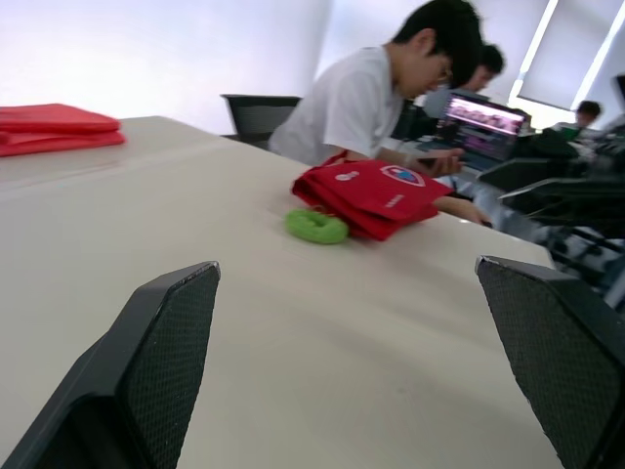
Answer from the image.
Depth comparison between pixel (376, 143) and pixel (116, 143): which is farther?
Pixel (376, 143).
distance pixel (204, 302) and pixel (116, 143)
24.2 inches.
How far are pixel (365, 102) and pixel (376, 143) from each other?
4.8 inches.
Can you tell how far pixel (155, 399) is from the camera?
2.6 inches.
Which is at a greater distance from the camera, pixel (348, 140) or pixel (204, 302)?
Pixel (348, 140).
